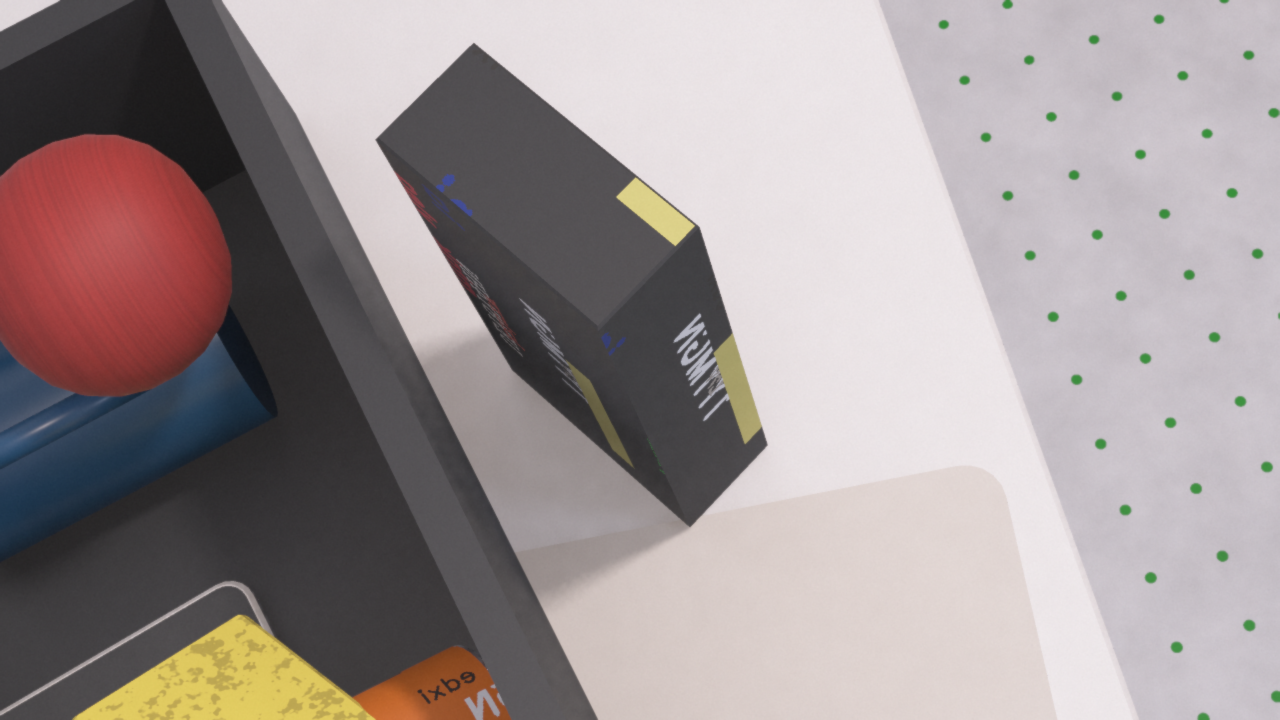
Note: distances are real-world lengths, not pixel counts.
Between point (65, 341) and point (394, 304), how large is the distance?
164 millimetres

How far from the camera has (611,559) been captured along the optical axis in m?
0.713

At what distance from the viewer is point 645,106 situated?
0.772 metres

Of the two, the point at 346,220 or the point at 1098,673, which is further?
the point at 346,220

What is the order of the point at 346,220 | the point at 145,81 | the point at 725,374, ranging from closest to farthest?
the point at 725,374
the point at 145,81
the point at 346,220

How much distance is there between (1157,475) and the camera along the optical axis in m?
1.409

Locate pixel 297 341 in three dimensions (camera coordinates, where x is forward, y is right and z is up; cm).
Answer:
(75.5, -11.8, 0.6)

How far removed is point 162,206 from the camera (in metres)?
0.620

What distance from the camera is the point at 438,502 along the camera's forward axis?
601 millimetres

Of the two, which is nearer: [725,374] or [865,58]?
[725,374]

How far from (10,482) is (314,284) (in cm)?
13.6

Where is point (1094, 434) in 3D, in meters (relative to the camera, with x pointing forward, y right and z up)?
(1.425, 0.295, -0.048)

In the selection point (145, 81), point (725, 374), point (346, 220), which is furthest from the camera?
point (346, 220)

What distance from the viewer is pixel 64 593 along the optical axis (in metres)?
0.735

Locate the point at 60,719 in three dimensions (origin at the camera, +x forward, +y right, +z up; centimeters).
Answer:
(71.1, -18.8, -11.7)

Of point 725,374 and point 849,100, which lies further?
point 849,100

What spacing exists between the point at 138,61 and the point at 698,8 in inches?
7.90

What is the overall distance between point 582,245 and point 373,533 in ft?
0.663

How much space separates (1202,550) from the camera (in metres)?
1.387

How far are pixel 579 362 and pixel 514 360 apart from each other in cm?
10.5

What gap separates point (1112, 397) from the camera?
143.2 cm

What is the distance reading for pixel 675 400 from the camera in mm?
625

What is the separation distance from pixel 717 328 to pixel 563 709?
11.4 centimetres
